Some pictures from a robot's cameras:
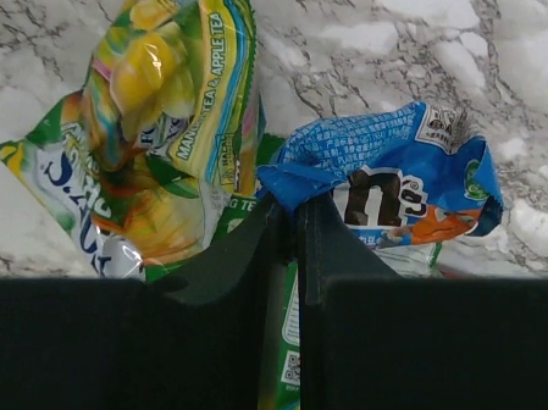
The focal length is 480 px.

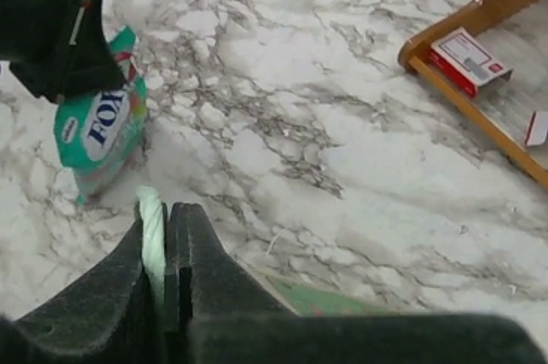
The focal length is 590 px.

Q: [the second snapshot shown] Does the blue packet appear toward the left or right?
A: left
